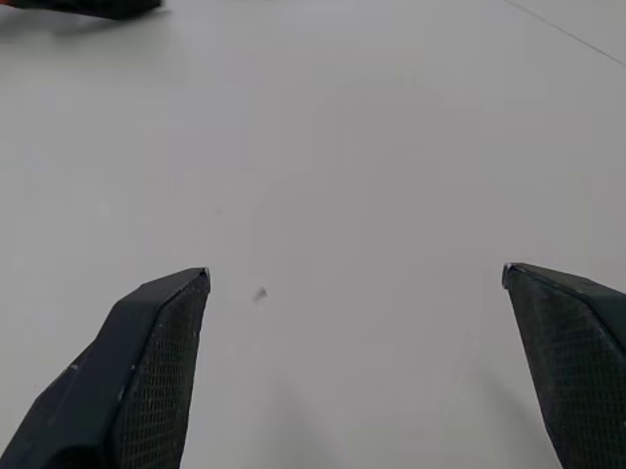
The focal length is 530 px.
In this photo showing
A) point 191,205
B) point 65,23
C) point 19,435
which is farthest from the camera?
point 65,23

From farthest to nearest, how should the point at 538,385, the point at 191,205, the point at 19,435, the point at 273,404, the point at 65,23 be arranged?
the point at 65,23 → the point at 191,205 → the point at 273,404 → the point at 538,385 → the point at 19,435

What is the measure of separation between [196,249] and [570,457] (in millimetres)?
155

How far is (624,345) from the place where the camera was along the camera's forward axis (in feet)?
0.223

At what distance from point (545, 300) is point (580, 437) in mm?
22

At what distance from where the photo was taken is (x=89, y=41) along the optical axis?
316mm

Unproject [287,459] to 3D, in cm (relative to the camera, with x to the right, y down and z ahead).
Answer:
(-0.7, 5.8, 13.5)

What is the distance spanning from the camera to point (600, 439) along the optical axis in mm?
71

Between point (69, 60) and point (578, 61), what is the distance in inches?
11.26

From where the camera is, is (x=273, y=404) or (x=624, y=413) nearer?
(x=624, y=413)

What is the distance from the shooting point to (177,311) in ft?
0.268

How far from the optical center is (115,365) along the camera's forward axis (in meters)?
0.065

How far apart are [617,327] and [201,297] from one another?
6.8 centimetres

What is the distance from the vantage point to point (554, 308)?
0.084 m

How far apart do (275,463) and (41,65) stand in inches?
10.80

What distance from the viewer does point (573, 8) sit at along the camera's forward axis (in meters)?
0.319

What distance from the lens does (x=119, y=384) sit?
0.062 m

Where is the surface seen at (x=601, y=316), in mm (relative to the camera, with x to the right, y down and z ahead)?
(40, 11, 73)

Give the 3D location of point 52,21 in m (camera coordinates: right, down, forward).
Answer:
(-0.168, -0.138, 0.335)

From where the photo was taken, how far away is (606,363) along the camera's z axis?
0.069 m

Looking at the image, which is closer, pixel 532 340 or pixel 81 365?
pixel 81 365

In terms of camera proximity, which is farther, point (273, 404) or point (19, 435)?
point (273, 404)
